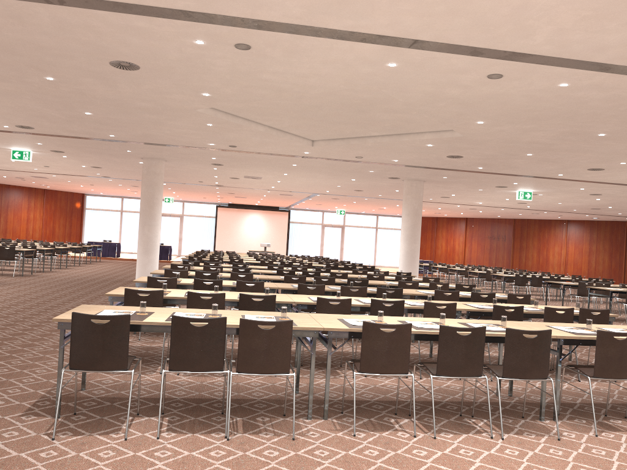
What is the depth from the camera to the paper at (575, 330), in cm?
567.3
